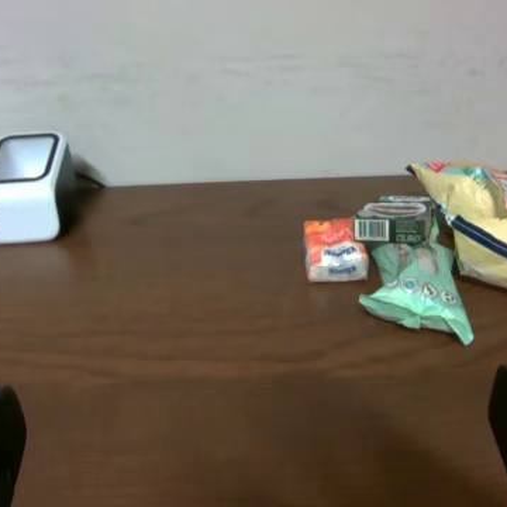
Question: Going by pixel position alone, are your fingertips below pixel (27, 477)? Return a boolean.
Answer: false

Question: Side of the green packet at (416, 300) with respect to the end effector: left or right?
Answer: right

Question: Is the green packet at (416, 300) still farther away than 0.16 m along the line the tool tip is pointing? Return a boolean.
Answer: true

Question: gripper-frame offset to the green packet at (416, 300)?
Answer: right by 0.125 m / down by 0.103 m / forward by 0.222 m

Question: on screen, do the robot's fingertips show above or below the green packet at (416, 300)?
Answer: below

